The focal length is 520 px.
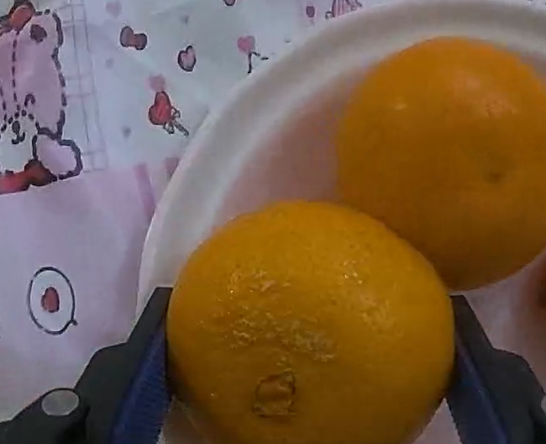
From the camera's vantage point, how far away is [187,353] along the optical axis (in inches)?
3.84

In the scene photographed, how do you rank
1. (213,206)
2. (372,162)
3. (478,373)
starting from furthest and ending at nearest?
1. (213,206)
2. (372,162)
3. (478,373)

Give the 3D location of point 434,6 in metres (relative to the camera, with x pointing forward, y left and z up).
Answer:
(0.140, -0.048, 0.064)

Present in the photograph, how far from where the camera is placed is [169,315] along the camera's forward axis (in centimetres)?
10.4

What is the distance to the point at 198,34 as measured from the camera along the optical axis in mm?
148

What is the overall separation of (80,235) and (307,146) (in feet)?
0.223

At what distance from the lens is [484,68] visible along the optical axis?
0.108m

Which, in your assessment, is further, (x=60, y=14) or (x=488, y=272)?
(x=60, y=14)

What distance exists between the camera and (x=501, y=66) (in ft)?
0.360

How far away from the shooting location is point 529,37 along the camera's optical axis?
14.3cm

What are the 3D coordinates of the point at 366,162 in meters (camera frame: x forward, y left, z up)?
(0.114, -0.021, 0.013)

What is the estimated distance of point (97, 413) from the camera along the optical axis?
0.079 meters

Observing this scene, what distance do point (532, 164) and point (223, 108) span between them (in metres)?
0.079

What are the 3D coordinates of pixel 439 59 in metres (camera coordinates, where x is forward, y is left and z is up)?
(0.110, -0.038, 0.037)

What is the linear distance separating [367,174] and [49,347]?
9.6 cm

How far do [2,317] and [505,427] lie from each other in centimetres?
12.6

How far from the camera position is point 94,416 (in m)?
0.078

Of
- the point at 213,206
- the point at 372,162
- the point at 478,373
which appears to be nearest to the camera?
the point at 478,373

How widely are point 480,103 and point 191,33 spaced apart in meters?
0.088

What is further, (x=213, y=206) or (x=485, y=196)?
(x=213, y=206)

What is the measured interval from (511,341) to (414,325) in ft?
0.244

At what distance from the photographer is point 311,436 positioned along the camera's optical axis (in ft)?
0.298

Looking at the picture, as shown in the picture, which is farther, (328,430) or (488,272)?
(488,272)
